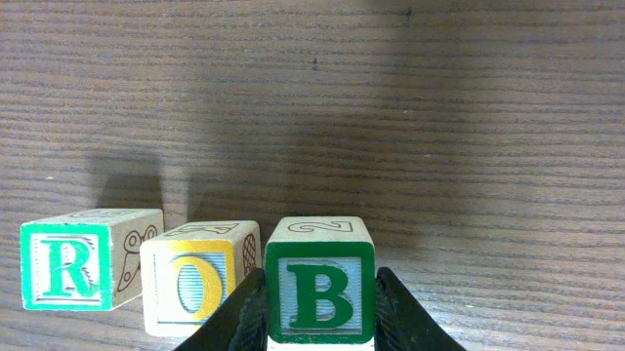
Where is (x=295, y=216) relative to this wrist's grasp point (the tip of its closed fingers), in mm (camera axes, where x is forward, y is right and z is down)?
(18, -6, -19)

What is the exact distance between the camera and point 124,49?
12.3 centimetres

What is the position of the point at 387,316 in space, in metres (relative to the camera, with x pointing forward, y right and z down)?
(0.068, 0.016, 0.030)

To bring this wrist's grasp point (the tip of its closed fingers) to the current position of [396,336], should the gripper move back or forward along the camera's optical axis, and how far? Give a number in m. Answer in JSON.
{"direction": "back", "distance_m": 0.034}

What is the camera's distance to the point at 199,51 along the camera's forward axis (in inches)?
4.75

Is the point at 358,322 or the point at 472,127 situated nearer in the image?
the point at 358,322

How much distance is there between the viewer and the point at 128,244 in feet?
0.340

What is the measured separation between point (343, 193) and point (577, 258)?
0.286ft

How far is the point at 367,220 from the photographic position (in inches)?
4.66

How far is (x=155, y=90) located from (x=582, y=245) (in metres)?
0.168

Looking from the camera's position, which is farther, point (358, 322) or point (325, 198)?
point (325, 198)

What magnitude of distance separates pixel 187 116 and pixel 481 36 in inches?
4.42

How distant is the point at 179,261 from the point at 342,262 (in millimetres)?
49

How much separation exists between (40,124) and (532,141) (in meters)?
0.190

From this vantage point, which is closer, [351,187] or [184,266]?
[184,266]

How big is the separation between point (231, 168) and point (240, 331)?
0.068 m

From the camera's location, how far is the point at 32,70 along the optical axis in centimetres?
12.7

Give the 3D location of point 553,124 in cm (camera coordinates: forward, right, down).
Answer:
(11.1, 8.4, -1.8)

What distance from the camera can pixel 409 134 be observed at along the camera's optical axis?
0.378 ft

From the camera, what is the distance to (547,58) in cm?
11.0

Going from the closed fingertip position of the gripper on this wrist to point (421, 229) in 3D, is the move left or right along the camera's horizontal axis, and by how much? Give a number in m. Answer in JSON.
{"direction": "right", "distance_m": 0.040}

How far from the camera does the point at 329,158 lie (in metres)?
0.118

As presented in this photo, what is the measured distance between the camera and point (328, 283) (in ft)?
0.269

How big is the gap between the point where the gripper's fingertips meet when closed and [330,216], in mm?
27

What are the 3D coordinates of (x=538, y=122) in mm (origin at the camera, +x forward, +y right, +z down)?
(111, 79, -19)
